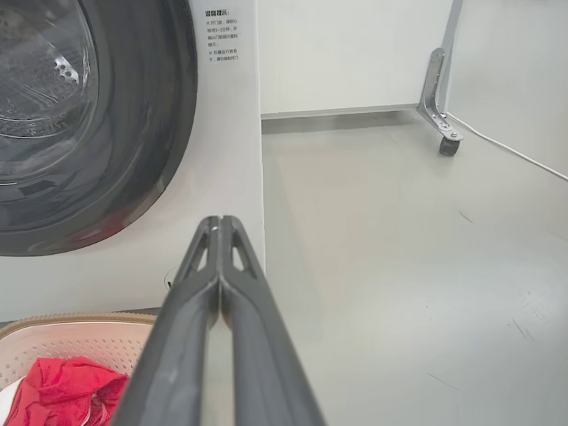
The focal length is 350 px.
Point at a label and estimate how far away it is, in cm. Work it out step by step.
Pixel: (222, 23)
Opposite edges: (205, 36), (240, 32)
Size in the image = √((240 - 205)² + (36 - 32)²) = 35 px
Physical size ≈ 3.3 cm
Distance = focal length · physical size / size in the image = 350 · 3.3 / 35 = 33.0 cm
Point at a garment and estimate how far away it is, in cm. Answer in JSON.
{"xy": [66, 396], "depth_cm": 43.2}
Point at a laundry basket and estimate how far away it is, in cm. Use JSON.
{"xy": [104, 337], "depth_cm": 46.2}
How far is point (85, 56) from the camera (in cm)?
34.1
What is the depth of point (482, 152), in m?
0.920
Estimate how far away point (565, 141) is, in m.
0.916
